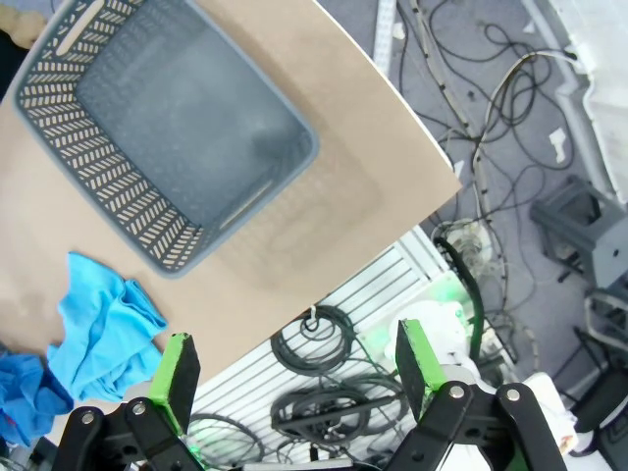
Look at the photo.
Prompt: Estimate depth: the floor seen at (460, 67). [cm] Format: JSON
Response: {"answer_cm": 114.9}

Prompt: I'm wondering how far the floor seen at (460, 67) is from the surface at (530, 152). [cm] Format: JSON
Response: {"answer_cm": 47.7}

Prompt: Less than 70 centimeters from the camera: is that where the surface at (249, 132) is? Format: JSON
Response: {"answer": true}

